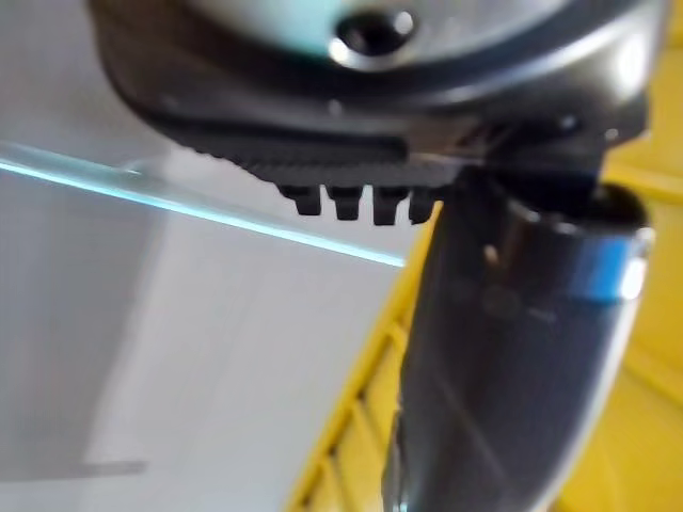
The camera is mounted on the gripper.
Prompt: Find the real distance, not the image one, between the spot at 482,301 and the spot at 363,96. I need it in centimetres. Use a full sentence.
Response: The 3D distance between the spot at 482,301 and the spot at 363,96 comes to 3.6cm.

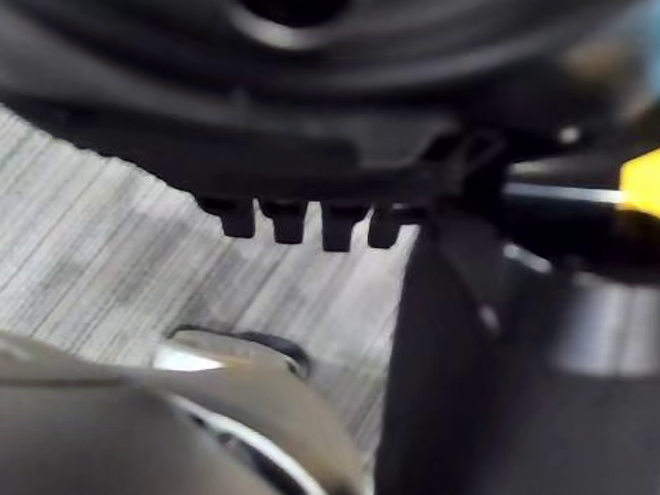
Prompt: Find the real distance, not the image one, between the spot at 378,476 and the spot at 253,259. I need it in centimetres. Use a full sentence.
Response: The 3D distance between the spot at 378,476 and the spot at 253,259 comes to 53.2cm.

